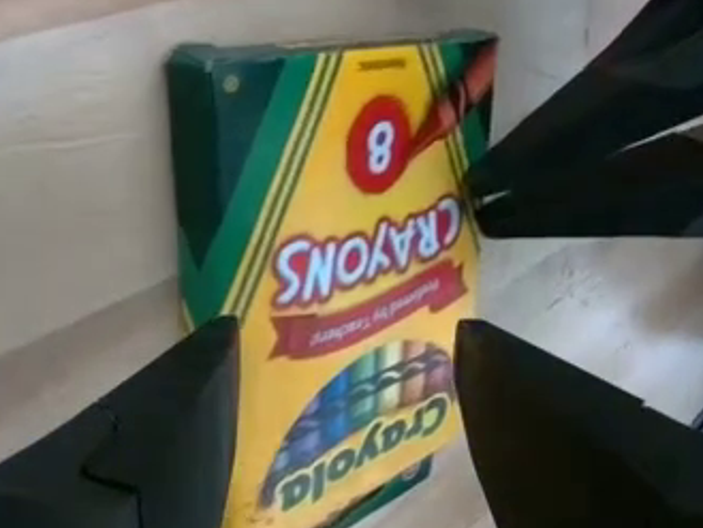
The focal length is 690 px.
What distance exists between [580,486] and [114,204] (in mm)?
73

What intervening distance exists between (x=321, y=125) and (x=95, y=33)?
0.126 ft

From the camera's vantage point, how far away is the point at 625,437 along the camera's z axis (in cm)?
7.1

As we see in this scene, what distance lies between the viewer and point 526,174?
0.14 metres

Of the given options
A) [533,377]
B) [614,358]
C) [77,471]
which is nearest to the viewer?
[77,471]

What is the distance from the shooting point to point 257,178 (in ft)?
0.35

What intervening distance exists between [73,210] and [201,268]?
0.02 meters

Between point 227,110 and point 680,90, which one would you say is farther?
point 680,90

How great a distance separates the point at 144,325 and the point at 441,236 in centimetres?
6.2

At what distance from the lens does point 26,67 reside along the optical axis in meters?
0.09

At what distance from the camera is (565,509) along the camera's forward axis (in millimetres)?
77

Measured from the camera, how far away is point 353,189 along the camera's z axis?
0.400 ft

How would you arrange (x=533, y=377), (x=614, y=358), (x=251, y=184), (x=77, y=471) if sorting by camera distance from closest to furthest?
(x=77, y=471)
(x=533, y=377)
(x=251, y=184)
(x=614, y=358)

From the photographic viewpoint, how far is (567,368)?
90 mm

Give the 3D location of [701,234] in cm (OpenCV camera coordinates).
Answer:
(6.5, -0.6, 13.6)

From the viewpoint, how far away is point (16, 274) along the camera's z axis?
9.5cm

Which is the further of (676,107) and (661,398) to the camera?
(661,398)

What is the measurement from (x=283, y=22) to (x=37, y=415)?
7.5cm

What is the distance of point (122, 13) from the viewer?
0.308 feet

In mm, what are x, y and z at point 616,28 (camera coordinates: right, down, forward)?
(69, -62, 186)

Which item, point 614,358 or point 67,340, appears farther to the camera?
point 614,358

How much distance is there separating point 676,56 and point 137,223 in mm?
97

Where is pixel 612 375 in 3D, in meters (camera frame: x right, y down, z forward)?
(0.090, 0.038, 0.254)
